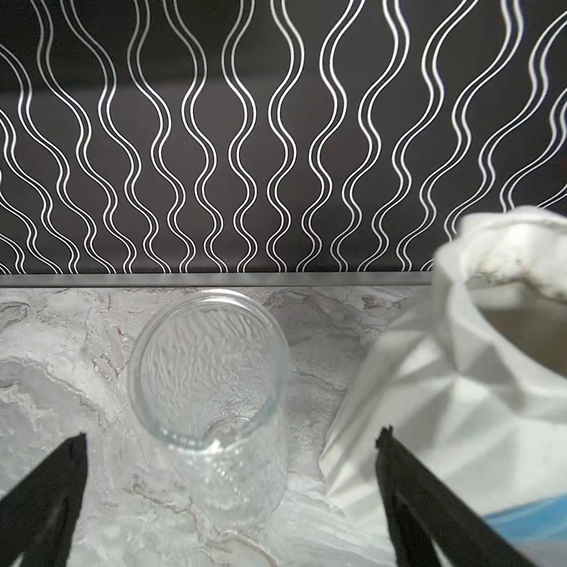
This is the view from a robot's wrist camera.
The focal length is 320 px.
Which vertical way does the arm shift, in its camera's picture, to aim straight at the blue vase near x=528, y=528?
Move down in the image.
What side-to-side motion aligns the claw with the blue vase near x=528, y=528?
Something like 7.3 in to the right.
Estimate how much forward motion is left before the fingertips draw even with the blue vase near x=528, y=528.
It's 2.1 in.
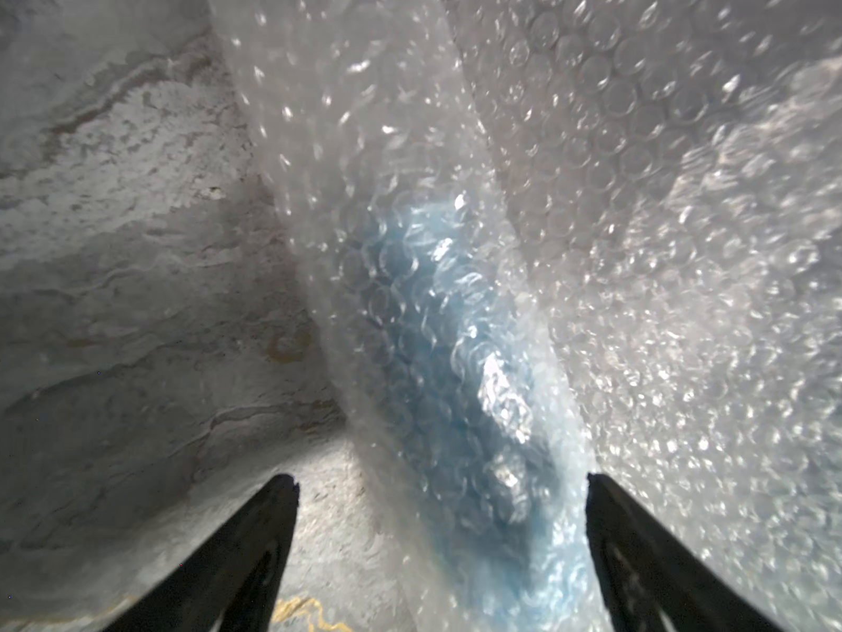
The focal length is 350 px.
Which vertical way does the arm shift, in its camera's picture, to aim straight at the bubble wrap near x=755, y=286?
Move up in the image.
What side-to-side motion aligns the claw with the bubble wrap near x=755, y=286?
Something like 3.1 in to the right.
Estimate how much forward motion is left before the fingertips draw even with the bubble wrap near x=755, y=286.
It's 0.8 in.
